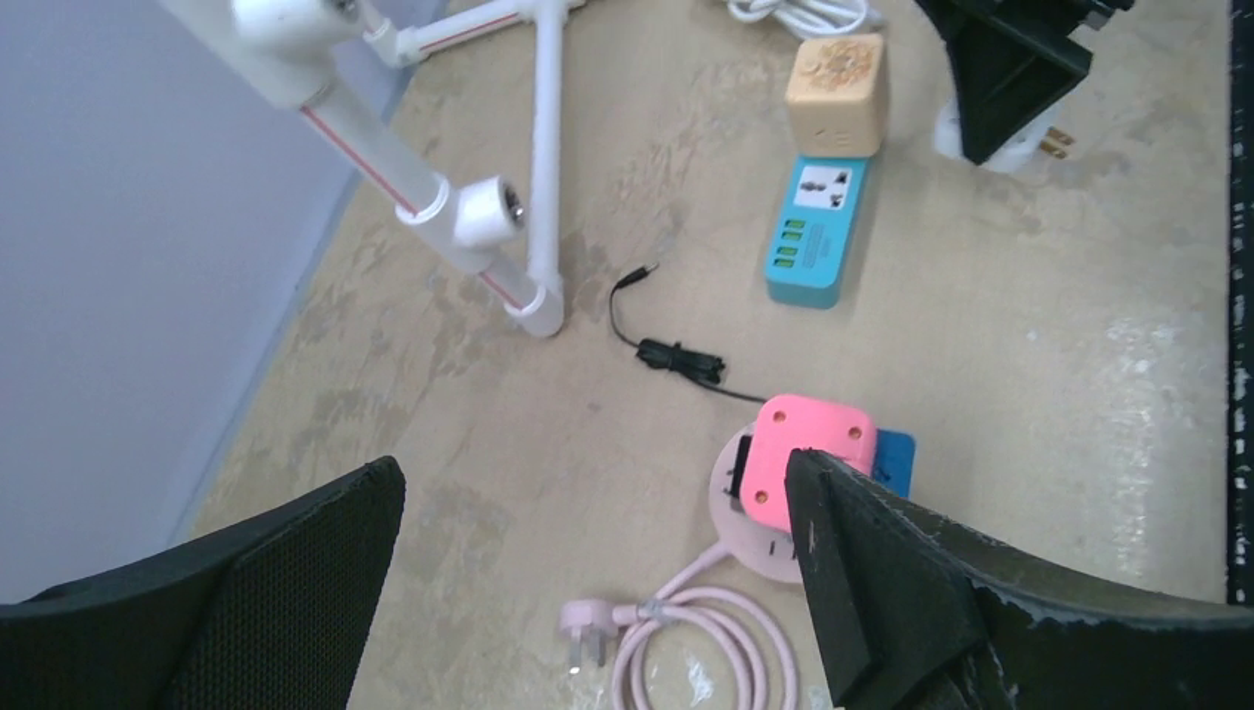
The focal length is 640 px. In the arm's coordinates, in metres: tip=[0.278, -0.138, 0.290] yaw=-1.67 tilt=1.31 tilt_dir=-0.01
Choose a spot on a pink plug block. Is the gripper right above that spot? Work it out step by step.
Pink plug block: pixel (803, 422)
Where the gripper would land: (770, 588)
Error right in the image: about 0.037 m
Error up in the image: about 0.064 m
Image right, in the arm's axes = (cos(yaw), sin(yaw)) = (cos(-1.67), sin(-1.67)) = (-0.099, -0.995)
Image up, in the arm's axes = (-sin(yaw), cos(yaw)) = (0.995, -0.099)
Move = error right * image right + error up * image up = 0.037 * (-0.099, -0.995) + 0.064 * (0.995, -0.099) = (0.060, -0.043) m
Goal = tip + move = (0.278, -0.138) + (0.060, -0.043) = (0.338, -0.181) m
Length of the move = sqrt(0.060^2 + (-0.043)^2) = 0.074 m
Lined up (within 0.02 m)? 0.074 >= 0.02, so no
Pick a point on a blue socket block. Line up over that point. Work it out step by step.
Blue socket block: pixel (812, 237)
Where the gripper would land: (770, 588)
Error right in the image: about 0.055 m
Error up in the image: about 0.219 m
Image right, in the arm's axes = (cos(yaw), sin(yaw)) = (cos(-1.67), sin(-1.67)) = (-0.099, -0.995)
Image up, in the arm's axes = (-sin(yaw), cos(yaw)) = (0.995, -0.099)
Move = error right * image right + error up * image up = 0.055 * (-0.099, -0.995) + 0.219 * (0.995, -0.099) = (0.212, -0.076) m
Goal = tip + move = (0.278, -0.138) + (0.212, -0.076) = (0.490, -0.214) m
Length of the move = sqrt(0.212^2 + (-0.076)^2) = 0.225 m
Lined up already (within 0.02 m)? 0.225 >= 0.02, so no
